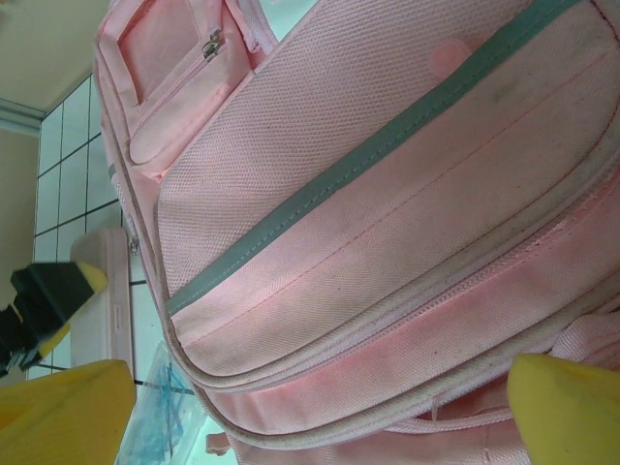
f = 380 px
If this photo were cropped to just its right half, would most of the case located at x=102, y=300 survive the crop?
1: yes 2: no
2

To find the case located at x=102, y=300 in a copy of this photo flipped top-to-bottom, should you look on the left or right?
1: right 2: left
2

